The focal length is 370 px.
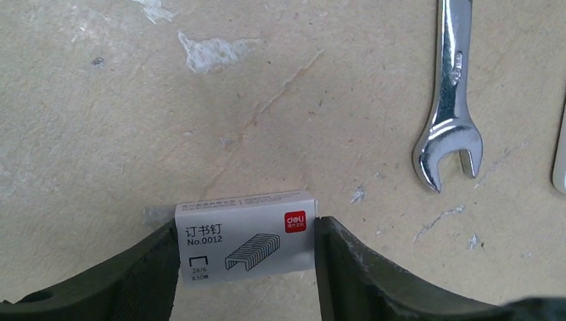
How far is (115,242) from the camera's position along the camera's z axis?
14.5 cm

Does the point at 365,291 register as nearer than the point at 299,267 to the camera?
Yes

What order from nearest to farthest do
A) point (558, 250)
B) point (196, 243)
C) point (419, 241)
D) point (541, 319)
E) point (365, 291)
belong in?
point (541, 319), point (365, 291), point (196, 243), point (419, 241), point (558, 250)

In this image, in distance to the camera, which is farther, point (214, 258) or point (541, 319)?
point (214, 258)

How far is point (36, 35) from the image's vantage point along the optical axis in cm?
12.4

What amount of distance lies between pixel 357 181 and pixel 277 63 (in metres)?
0.06

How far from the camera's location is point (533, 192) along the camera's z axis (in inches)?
7.42

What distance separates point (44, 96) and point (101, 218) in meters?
0.05

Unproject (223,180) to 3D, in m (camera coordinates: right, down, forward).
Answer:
(-0.025, 0.008, 0.150)

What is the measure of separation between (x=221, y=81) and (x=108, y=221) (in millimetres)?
71

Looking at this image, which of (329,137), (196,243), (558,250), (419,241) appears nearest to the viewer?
(196,243)

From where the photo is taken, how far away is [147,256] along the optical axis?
4.07 inches

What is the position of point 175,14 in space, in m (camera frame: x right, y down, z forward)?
(-0.040, -0.053, 0.133)

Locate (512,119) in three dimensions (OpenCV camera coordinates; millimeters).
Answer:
(110, -20, 176)

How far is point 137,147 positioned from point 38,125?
1.38 inches

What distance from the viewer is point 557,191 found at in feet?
0.63

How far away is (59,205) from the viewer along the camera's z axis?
137 mm

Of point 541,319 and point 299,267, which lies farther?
point 299,267

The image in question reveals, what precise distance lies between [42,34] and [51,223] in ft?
0.23

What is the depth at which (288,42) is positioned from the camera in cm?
14.4

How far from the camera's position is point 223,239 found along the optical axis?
5.40 inches

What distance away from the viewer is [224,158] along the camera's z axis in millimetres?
148

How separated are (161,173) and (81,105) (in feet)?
0.13
